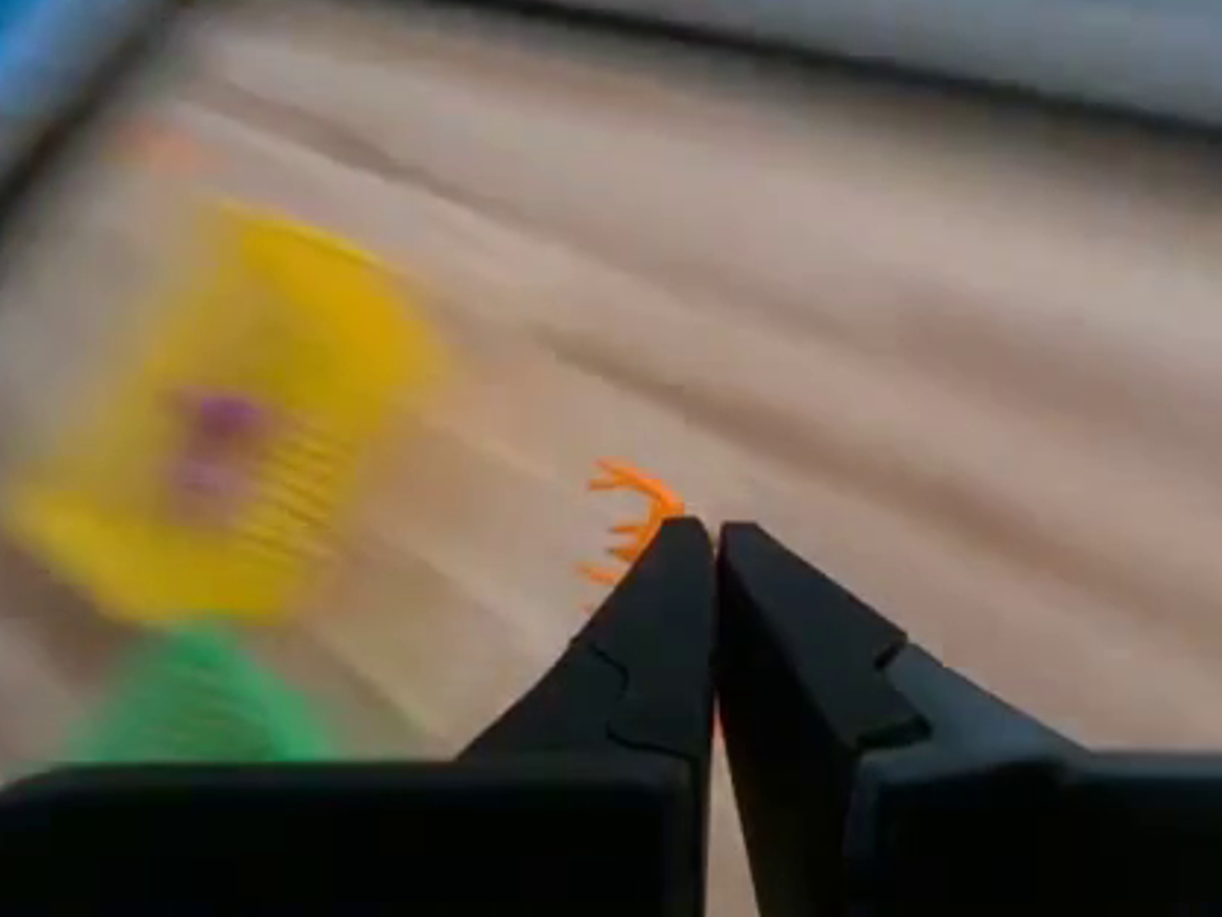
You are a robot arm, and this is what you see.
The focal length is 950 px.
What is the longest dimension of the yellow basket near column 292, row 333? 16.1 centimetres
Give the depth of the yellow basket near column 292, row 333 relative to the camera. 40.4 centimetres
